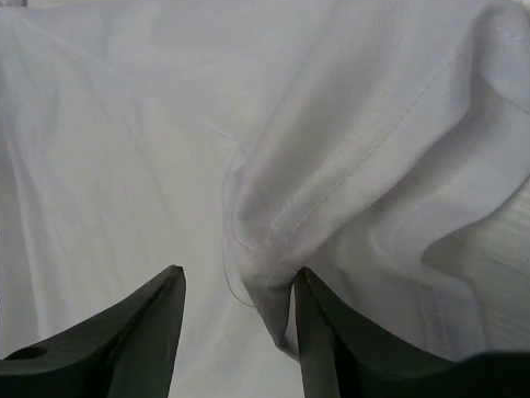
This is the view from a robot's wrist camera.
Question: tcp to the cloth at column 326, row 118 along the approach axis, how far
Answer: Approximately 0.027 meters.

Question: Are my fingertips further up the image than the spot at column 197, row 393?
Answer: Yes.

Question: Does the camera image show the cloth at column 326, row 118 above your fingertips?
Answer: Yes.

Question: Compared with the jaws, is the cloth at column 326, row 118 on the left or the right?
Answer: Right.

